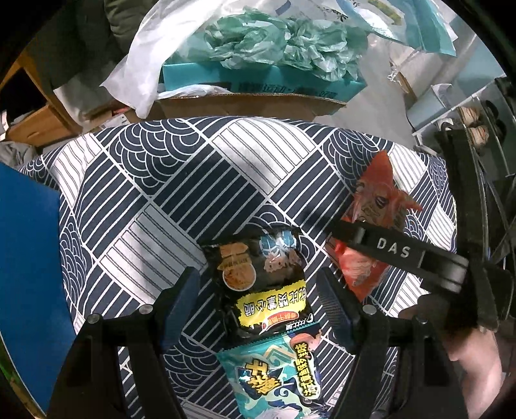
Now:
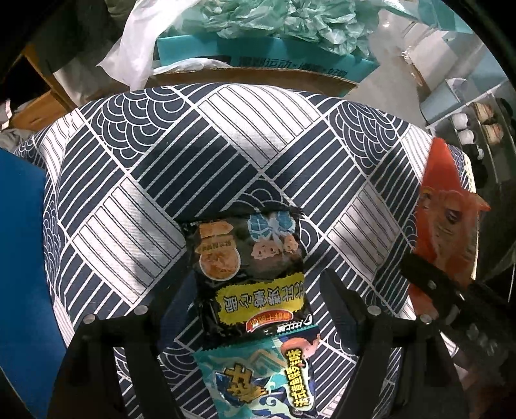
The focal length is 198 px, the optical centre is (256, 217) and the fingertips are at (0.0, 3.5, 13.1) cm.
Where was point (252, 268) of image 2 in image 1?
[265, 279]
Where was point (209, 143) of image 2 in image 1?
[223, 174]
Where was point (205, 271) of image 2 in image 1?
[228, 284]
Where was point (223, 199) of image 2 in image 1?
[237, 223]
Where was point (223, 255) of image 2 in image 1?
[242, 270]
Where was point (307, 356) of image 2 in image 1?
[312, 348]
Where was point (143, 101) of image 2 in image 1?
[160, 133]
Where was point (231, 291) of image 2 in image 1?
[249, 299]
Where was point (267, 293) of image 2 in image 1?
[278, 298]
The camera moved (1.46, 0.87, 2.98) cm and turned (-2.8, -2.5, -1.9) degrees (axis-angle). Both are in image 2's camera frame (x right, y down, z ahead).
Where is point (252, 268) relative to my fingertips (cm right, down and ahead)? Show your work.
Same point in image 1: (265, 279)
Lens distortion: small
With the camera's turn undone = (265, 279) rotated by (2.8, 2.5, 1.9) degrees = (272, 269)
Disparity in x = 272 - 252 = 20 px
Pixels from centre = 272 - 256 = 16 px
Depth = (focal length · move right - pixels from centre · move ahead) / disparity = (198 · 1.46 - 16 · 2.98) / 20 = (289.08 - 47.68) / 20 = 241.4 / 20 = 12.1 cm
Right of the camera = (x - centre x) · depth / focal length = (252 - 256) · 12.1 / 198 = -0.2 cm
Down from the camera = (y - centre y) · depth / focal length = (268 - 217) · 12.1 / 198 = 3.1 cm
Offset = (right, down, depth) - fingertips = (-0.2, 3.1, 12.1) - (0.0, 3.5, 13.1) = (-0.2, -0.4, -1.0) cm
Between the fingers? yes
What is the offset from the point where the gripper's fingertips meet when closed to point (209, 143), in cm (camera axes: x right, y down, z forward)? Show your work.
Same point in image 1: (223, 174)
Lens distortion: too large to triangulate
Depth ≈ 13.7 cm
Right of the camera ≈ -3.5 cm
Down from the camera ≈ -5.5 cm
Offset = (right, down, depth) - fingertips = (-3.5, -5.5, 13.7) - (0.0, 3.5, 13.1) = (-3.5, -9.0, 0.6) cm
Between the fingers? no
